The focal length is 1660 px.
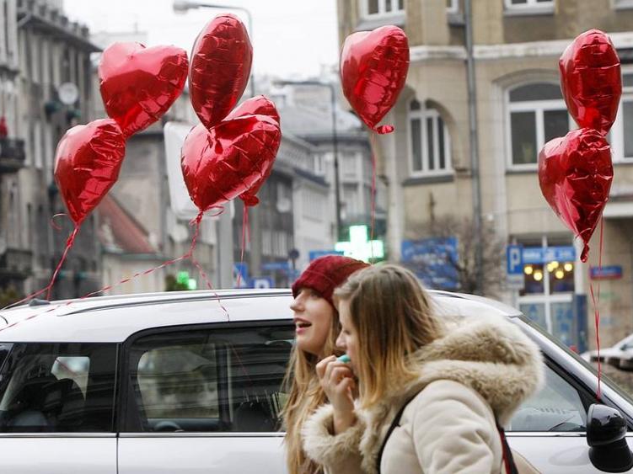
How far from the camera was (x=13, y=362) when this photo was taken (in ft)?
22.1

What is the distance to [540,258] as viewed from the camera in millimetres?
31923

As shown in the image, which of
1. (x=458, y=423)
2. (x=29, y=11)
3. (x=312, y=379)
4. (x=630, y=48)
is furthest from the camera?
(x=29, y=11)

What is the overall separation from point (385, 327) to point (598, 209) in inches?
138

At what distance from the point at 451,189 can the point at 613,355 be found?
12.9m

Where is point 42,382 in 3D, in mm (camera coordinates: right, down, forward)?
(-1116, 594, 6769)

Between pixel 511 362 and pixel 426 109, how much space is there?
3577 centimetres

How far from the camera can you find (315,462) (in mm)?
5125

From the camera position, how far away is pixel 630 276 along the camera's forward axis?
38.1 metres

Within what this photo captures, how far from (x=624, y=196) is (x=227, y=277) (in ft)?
64.8

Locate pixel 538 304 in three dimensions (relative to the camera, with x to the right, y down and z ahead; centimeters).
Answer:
(520, 158, 3905)

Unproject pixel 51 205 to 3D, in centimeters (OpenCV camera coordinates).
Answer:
(-1220, -148, 7664)

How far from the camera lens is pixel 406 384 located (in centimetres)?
439

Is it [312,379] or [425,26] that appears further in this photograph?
[425,26]

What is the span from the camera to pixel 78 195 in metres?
8.35

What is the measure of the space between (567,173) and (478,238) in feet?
91.5

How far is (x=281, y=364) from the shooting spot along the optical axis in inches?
270

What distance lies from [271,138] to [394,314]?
3.34 m

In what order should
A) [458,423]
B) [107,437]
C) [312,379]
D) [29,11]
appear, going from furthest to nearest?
[29,11], [107,437], [312,379], [458,423]

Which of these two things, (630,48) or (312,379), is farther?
(630,48)

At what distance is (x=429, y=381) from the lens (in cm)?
436

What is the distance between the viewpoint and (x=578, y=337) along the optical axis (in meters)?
35.0
